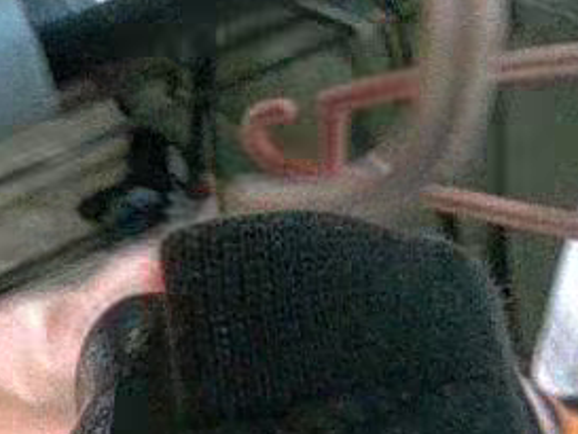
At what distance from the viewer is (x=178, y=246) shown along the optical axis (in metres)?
0.064

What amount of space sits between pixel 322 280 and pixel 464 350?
0.038ft

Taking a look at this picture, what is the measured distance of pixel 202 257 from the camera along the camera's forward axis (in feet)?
0.207

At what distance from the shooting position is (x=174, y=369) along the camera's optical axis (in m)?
0.062

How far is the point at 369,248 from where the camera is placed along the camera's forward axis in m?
0.064

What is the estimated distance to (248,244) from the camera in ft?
0.207

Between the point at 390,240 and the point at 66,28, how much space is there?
0.051 metres

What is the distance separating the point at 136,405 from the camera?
68mm

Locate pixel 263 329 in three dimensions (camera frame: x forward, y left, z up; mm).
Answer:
(61, 2, -8)

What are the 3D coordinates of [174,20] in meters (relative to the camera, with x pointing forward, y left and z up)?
(0.102, 0.014, 0.023)

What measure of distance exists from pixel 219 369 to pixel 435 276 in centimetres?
1.8

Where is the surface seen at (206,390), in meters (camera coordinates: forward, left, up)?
(0.060, 0.006, -0.012)

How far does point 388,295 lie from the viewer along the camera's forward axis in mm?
63

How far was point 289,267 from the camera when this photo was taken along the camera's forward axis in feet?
0.206

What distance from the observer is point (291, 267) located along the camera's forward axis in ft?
0.206
